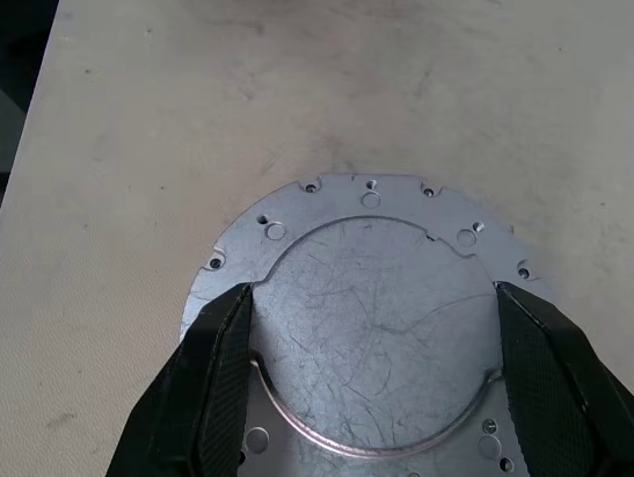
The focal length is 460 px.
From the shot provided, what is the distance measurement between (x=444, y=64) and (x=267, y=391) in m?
0.150

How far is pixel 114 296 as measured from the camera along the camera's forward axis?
14.6cm

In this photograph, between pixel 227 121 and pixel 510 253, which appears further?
pixel 227 121

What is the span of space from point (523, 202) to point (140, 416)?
0.137m

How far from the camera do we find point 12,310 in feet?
0.472

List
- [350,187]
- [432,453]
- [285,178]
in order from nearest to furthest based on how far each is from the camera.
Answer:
1. [432,453]
2. [350,187]
3. [285,178]

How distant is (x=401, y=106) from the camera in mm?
176

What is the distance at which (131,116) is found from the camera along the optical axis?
0.175 metres

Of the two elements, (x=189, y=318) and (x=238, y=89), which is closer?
(x=189, y=318)

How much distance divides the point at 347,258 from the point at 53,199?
0.375 ft

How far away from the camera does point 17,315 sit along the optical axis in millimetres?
143

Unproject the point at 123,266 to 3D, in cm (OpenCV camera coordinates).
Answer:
(-6.3, 0.9, 15.0)

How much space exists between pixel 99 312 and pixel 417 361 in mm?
101

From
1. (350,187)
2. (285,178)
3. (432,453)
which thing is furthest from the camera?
(285,178)

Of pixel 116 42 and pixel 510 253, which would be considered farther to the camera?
pixel 116 42

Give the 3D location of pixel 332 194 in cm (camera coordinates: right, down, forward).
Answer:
(0.4, -1.1, 11.7)

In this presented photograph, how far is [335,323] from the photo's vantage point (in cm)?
10.0

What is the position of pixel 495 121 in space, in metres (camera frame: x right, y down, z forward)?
(0.068, -0.045, 0.172)

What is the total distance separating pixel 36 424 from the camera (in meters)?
0.130

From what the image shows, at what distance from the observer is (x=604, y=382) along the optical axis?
0.230 ft

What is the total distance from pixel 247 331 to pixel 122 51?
5.87 inches

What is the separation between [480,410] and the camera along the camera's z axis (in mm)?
93

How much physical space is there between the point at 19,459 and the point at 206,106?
12.9 cm
